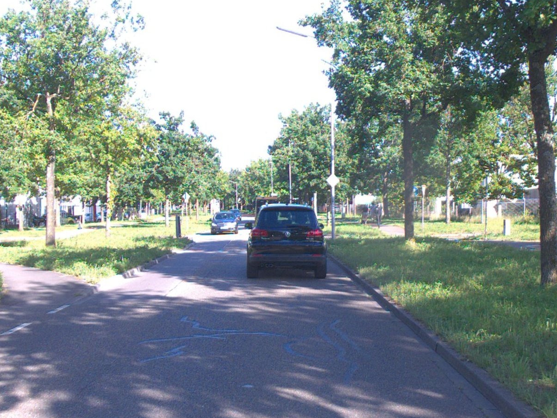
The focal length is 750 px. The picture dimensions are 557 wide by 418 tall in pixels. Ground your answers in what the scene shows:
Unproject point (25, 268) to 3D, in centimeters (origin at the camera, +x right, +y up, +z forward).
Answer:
(-670, -149, 2002)

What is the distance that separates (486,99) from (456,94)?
1.16 metres

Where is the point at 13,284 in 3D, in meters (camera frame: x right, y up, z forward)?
(-5.60, -1.53, 16.02)

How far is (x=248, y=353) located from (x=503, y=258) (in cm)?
1133

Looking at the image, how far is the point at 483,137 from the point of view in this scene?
48406 millimetres

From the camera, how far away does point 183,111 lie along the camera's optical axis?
203 ft

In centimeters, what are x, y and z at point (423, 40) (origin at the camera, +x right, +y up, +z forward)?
(407, 451, 2085)

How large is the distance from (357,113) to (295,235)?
275 inches

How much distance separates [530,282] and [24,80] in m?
18.9

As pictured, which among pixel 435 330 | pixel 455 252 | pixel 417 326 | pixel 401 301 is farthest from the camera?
pixel 455 252

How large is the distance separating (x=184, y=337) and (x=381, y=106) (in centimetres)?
1637

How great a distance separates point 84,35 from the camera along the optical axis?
24803 millimetres

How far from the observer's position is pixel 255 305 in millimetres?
12266

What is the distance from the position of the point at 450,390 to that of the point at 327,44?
1765cm

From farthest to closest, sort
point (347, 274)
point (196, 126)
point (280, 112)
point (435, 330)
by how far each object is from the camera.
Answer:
point (280, 112) > point (196, 126) > point (347, 274) > point (435, 330)

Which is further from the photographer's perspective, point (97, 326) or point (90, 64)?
point (90, 64)

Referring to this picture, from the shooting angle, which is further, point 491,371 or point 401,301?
point 401,301

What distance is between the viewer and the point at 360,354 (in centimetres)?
805

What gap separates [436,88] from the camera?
21804 mm

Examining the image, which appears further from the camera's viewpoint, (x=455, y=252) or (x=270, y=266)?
(x=455, y=252)

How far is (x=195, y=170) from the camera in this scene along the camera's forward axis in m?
64.6

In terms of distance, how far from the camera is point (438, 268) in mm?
15696

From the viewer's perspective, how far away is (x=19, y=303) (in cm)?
1384
